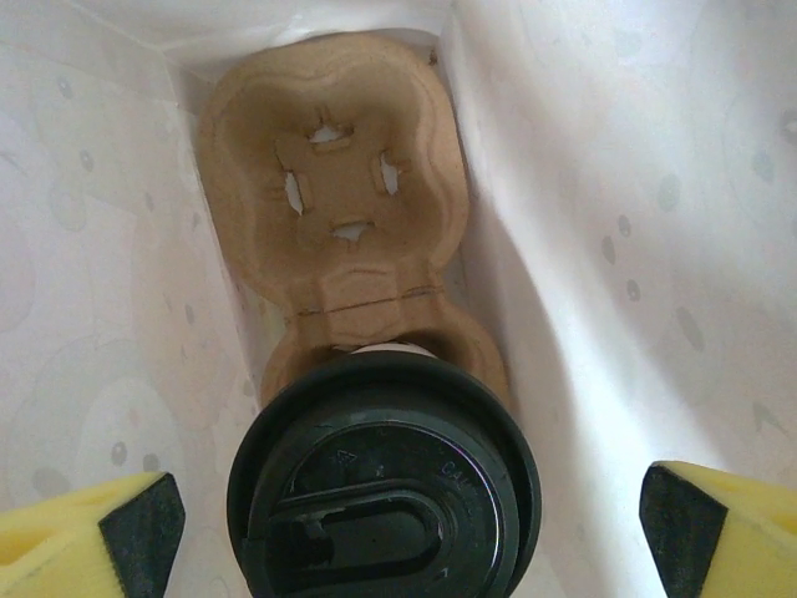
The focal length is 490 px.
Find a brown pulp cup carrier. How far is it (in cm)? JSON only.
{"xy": [407, 233], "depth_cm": 22.7}
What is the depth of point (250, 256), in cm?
20.6
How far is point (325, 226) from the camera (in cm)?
23.8
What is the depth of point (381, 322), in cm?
21.1
